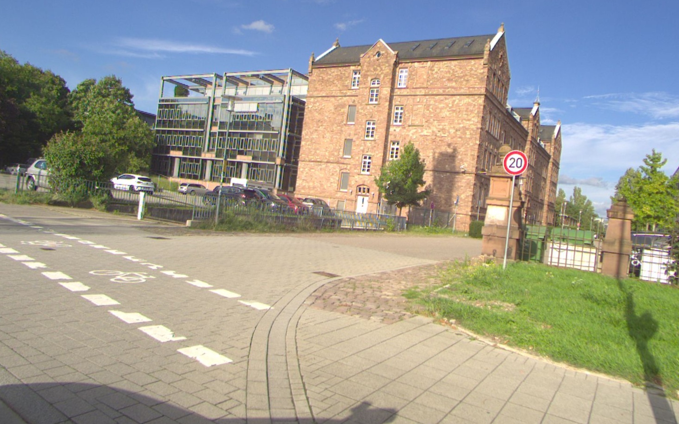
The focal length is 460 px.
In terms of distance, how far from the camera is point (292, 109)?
59197 millimetres

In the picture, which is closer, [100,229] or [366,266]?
[366,266]

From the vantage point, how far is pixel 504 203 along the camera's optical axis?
13.5 m

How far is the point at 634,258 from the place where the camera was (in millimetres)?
13256

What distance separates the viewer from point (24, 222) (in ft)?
41.7

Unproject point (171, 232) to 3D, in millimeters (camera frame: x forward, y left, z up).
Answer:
(14312, 5089, -592)

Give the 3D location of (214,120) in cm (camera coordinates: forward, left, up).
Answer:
(6670, 1775, 1264)

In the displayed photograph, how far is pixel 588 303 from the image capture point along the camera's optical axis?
25.8 ft

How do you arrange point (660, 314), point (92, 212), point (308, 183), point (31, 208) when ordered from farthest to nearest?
point (308, 183), point (92, 212), point (31, 208), point (660, 314)

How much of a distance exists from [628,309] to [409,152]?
34482mm

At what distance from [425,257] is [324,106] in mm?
42995

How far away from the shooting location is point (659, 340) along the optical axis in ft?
18.8

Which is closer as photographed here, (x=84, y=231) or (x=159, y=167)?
(x=84, y=231)

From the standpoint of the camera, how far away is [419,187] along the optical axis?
4798 cm

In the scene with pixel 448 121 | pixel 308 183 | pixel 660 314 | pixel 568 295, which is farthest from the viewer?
pixel 308 183

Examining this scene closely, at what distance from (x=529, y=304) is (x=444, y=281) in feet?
7.73

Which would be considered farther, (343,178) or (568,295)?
(343,178)

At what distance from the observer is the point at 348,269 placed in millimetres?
10658

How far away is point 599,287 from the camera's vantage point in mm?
9517

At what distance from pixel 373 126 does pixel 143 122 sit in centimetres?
3585

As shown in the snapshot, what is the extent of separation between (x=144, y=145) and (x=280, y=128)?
21543 millimetres

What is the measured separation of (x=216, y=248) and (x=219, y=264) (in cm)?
239

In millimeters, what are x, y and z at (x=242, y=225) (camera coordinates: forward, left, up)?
(17909, 3690, -498)
